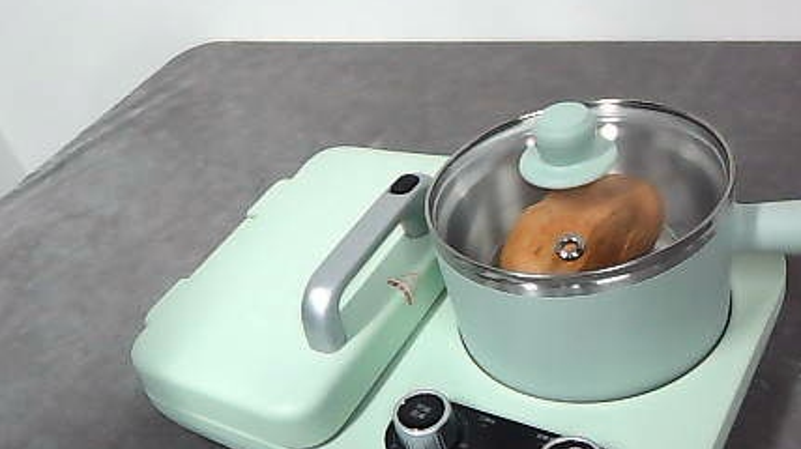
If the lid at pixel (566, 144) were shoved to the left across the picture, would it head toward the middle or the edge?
the middle
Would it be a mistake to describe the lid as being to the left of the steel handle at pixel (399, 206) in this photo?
yes
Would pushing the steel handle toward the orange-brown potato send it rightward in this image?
yes
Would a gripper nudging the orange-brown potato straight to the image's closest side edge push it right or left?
right
